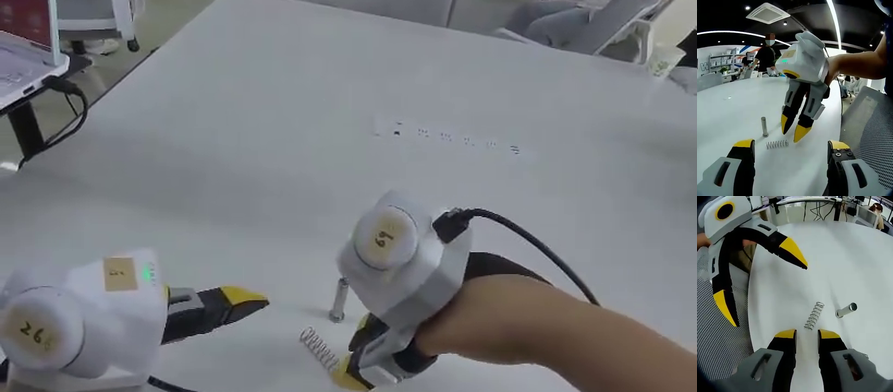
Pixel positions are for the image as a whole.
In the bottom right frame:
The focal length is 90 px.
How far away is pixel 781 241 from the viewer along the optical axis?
103mm

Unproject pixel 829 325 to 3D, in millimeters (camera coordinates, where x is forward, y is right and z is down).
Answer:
(137, 60, 56)

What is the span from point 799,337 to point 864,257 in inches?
11.16

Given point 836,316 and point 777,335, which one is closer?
point 777,335

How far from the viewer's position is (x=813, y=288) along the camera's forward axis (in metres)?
0.17

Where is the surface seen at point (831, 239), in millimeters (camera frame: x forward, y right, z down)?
(231, 117, -185)

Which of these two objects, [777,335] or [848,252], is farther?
[848,252]

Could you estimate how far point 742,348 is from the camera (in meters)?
0.14

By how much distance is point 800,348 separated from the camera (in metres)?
0.13

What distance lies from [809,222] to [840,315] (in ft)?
1.38

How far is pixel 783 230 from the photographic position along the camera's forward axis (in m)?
0.30

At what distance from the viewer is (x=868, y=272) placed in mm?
164

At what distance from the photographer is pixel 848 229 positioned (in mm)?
265

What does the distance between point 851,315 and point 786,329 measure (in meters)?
0.12

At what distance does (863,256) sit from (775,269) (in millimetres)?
268

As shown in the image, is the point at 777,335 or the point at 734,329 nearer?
the point at 777,335

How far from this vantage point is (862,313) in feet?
0.43

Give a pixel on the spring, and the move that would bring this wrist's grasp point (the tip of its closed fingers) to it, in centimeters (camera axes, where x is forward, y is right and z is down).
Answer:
(814, 315), offset (2.3, 1.7, -2.0)
